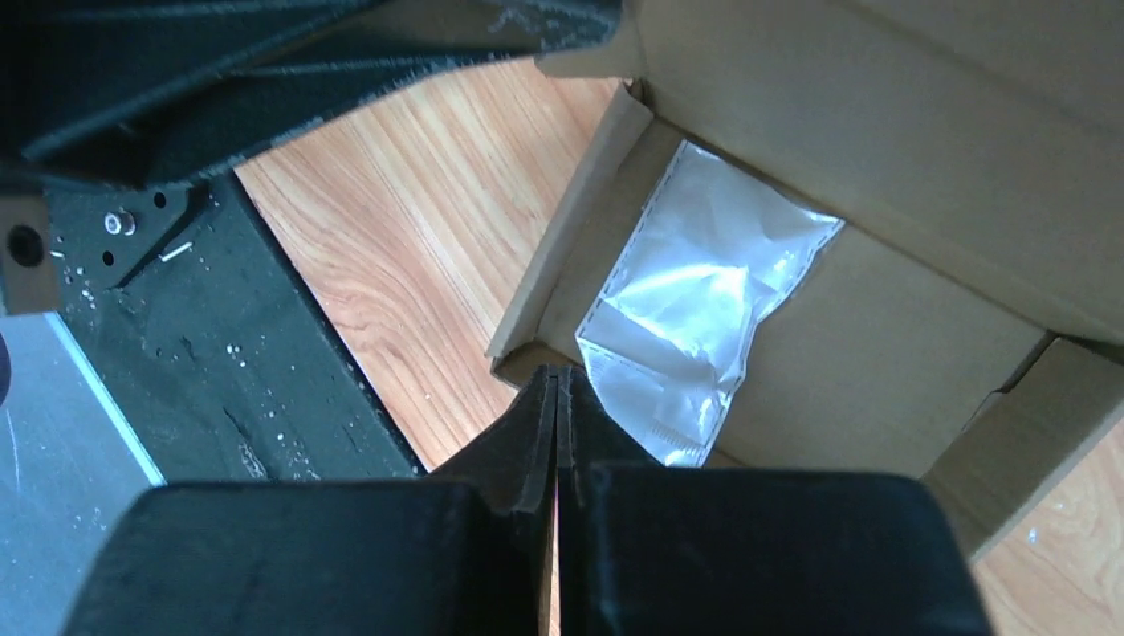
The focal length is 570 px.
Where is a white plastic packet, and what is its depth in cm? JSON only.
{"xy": [712, 265], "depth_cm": 15.5}
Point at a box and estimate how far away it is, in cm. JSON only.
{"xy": [985, 394], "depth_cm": 15.3}
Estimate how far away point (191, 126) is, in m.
0.09
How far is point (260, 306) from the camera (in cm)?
22.2
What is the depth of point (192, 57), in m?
0.07
